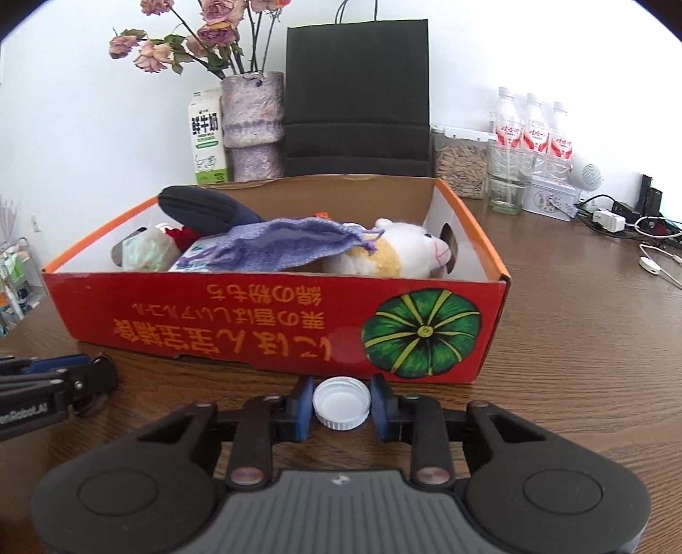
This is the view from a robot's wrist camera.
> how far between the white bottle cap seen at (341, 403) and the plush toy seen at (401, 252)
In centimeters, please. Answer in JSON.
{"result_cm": 11}
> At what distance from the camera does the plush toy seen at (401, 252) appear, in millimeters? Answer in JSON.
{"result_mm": 209}
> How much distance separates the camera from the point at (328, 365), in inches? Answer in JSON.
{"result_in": 7}
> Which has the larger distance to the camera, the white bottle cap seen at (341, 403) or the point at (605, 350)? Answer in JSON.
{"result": "point at (605, 350)"}
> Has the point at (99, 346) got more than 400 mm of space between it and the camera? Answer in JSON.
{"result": false}
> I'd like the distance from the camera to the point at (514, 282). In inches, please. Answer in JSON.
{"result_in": 11}
